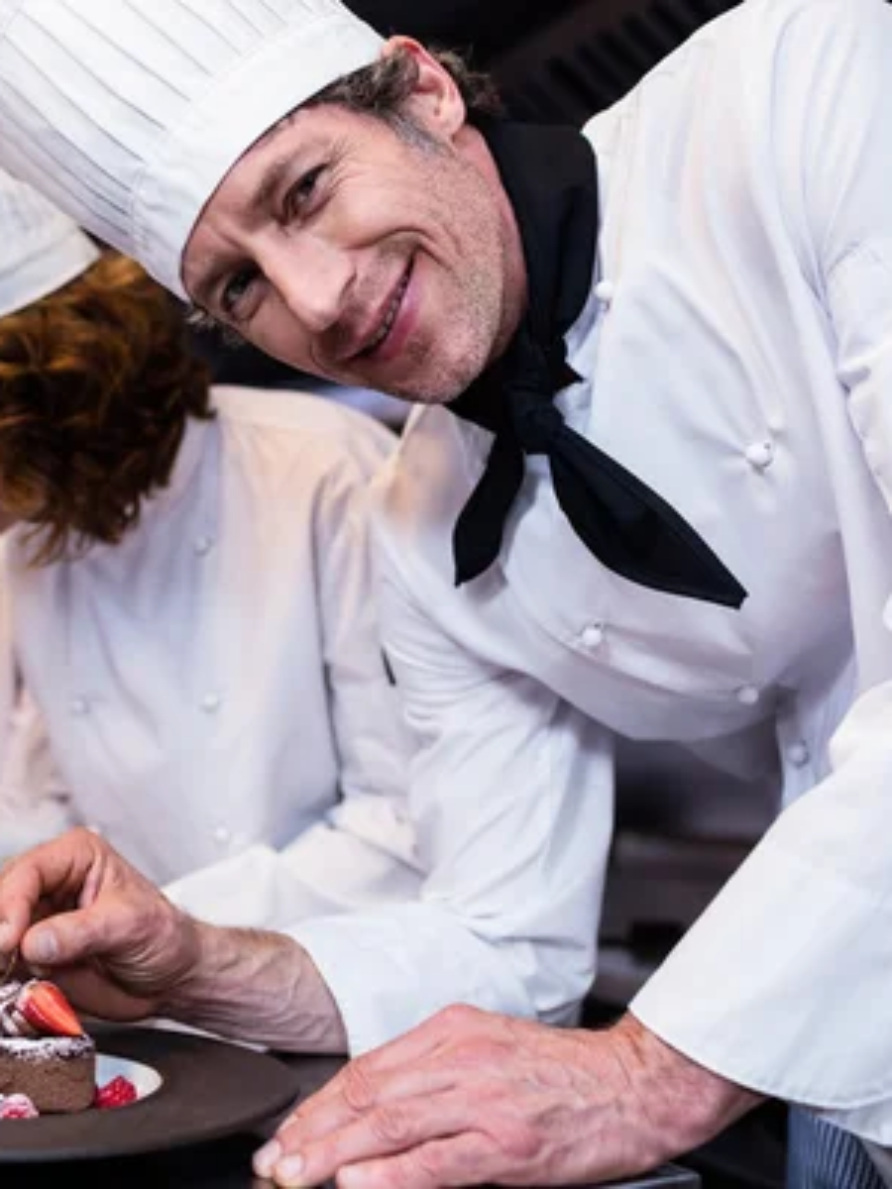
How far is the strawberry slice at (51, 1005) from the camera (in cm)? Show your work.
Edges: (32, 981), (71, 1037)
Actual span ~ 4.7 cm
Span in pixels = sqrt((71 - 32)**2 + (1037 - 981)**2) = 68 px
Focal length ~ 1730 px
Depth = focal length * actual span / span in pixels = 1730 * 4.7 / 68 = 119.6 cm
